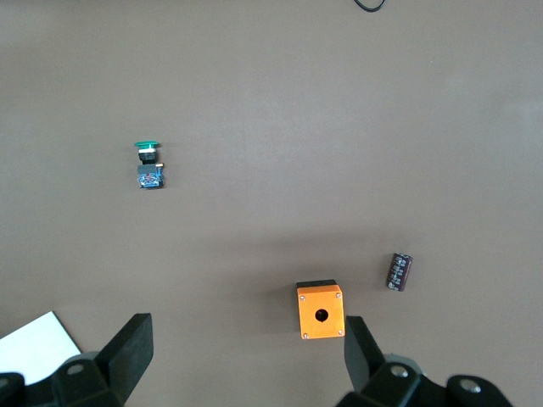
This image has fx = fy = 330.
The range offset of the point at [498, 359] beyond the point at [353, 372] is 47.5 centimetres.
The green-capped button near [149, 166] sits 55.6 centimetres from the camera.
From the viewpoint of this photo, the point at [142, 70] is 56.8 centimetres away.
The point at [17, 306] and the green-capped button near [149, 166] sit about 38.0 centimetres from each other.
